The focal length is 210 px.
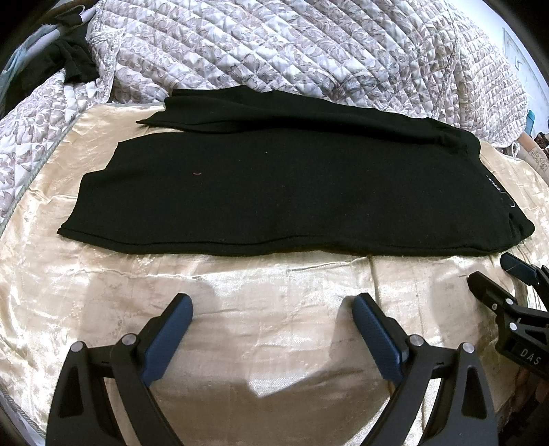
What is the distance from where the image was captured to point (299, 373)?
0.280 ft

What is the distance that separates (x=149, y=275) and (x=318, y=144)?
0.195 meters

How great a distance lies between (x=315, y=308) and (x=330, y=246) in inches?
1.48

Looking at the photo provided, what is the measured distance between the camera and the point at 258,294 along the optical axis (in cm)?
11.2

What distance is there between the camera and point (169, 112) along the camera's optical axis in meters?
0.258

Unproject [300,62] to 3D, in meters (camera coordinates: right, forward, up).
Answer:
(0.054, 0.291, 0.322)

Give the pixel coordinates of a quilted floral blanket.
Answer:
(308, 51)

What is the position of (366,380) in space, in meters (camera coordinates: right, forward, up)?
(0.048, 0.080, -0.073)

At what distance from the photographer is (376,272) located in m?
0.116

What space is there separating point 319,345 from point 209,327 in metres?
0.057

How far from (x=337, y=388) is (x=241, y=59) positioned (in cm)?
44.6

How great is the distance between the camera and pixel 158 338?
69mm

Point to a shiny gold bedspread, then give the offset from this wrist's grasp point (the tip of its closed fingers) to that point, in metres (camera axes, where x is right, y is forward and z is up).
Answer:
(267, 309), offset (-0.002, -0.024, -0.004)

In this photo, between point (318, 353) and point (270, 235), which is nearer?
point (318, 353)

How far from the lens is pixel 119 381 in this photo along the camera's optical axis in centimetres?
4.2

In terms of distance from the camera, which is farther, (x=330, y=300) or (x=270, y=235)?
(x=270, y=235)

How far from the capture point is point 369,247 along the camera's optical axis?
0.393 ft

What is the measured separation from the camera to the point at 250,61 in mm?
283

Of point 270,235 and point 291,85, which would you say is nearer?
point 270,235
